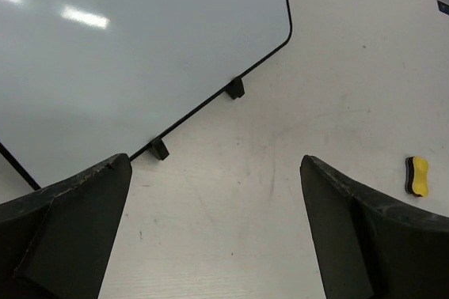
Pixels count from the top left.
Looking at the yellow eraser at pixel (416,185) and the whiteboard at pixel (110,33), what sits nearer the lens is the whiteboard.
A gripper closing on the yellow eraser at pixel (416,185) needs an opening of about 0.04 m.
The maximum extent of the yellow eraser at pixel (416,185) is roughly 0.07 m.
